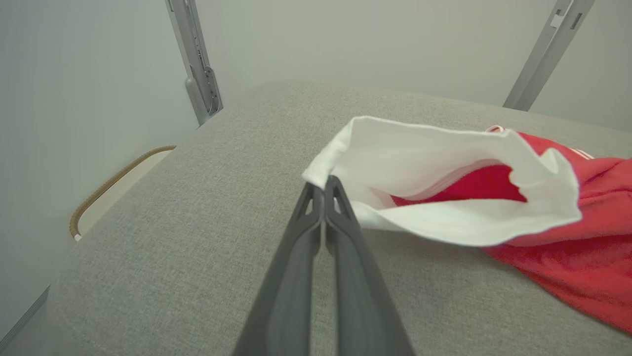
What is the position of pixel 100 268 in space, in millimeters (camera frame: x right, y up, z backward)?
(-188, -86, -202)

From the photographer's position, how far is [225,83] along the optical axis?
892mm

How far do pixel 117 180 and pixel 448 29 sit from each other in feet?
2.907

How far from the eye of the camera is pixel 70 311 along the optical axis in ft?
0.610

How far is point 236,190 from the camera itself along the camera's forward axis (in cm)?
25.2

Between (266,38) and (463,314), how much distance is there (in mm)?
812

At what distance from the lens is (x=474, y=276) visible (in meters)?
0.186

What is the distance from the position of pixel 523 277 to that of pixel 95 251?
372 mm

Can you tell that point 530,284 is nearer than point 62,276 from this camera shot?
Yes

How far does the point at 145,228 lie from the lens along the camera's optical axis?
0.225m

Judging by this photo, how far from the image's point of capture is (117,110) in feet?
1.744

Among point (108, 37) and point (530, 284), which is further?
point (108, 37)

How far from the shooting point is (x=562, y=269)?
0.171 meters

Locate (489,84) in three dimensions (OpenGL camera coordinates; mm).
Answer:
(483, 235, -652)

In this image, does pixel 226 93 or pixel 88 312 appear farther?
pixel 226 93

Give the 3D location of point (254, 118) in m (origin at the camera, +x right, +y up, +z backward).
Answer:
(-0.091, 0.078, -0.364)

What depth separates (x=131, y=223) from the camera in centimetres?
23.1

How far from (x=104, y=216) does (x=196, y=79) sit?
0.656 metres

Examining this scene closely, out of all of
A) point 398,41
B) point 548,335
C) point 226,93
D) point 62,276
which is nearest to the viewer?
point 548,335

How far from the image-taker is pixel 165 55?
0.647 m

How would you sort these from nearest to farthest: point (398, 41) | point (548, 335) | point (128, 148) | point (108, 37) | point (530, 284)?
point (548, 335)
point (530, 284)
point (108, 37)
point (128, 148)
point (398, 41)

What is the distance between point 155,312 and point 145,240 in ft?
0.221

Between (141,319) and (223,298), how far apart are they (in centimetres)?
6.3
